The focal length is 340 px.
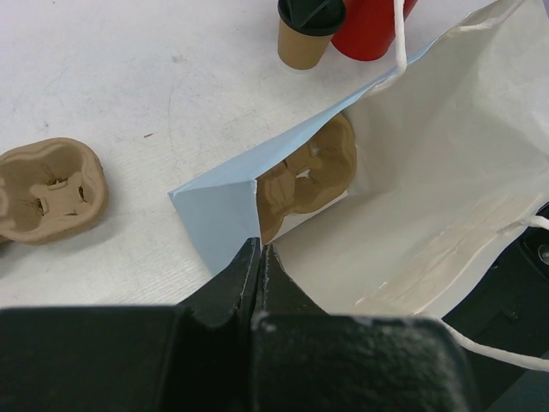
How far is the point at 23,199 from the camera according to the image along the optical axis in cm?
35.5

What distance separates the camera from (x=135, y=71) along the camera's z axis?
465 millimetres

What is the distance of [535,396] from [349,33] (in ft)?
1.763

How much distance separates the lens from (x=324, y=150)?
395 mm

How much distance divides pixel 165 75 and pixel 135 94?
0.171 ft

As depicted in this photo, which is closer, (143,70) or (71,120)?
(71,120)

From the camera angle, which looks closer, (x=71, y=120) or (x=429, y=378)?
(x=429, y=378)

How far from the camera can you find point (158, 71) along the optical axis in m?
0.471

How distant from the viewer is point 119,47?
474 millimetres

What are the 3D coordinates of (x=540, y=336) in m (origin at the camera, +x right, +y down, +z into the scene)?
(0.346, 0.162, 0.430)

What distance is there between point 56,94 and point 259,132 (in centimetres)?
27.0

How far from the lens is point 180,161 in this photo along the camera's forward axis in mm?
433

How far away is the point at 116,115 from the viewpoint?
44.0 cm

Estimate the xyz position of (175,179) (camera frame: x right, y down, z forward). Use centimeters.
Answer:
(-12.2, -3.8, 42.4)

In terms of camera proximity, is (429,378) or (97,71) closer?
(429,378)

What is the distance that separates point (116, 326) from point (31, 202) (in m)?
0.415

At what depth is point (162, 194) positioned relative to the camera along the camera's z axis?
1.363 ft

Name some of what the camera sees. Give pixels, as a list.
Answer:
- open blue-and-white bag (429, 172)
